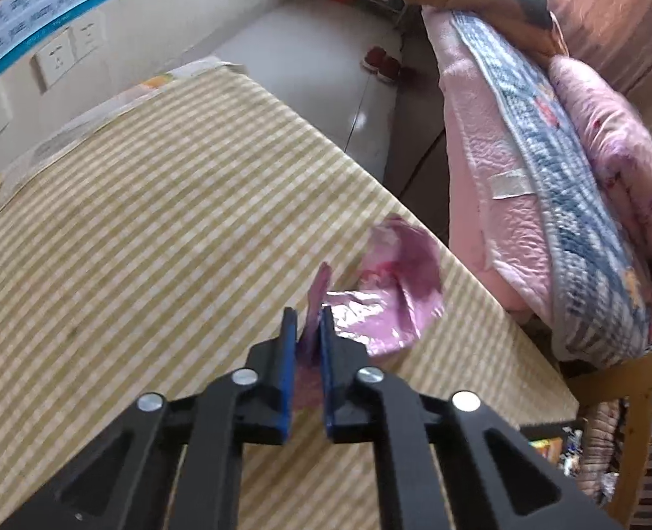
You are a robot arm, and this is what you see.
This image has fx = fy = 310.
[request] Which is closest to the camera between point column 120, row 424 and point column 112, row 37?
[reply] point column 120, row 424
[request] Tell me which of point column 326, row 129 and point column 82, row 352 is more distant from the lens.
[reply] point column 326, row 129
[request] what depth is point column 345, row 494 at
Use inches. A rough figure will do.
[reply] about 6 in
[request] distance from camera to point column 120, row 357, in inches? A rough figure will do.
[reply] about 5 in
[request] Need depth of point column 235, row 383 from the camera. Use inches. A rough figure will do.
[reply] about 3 in
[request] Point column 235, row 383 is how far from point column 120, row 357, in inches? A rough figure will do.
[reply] about 4 in
